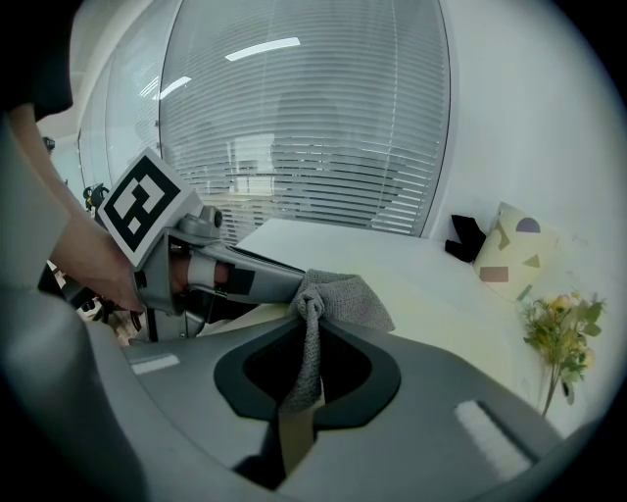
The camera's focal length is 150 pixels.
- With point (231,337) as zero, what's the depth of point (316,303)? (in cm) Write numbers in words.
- Four centimetres.
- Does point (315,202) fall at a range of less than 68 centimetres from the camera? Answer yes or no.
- Yes.
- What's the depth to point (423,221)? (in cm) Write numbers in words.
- Forty centimetres.
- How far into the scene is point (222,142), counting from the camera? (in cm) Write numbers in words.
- Forty-one centimetres.
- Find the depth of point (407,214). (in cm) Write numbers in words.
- Forty-three centimetres.
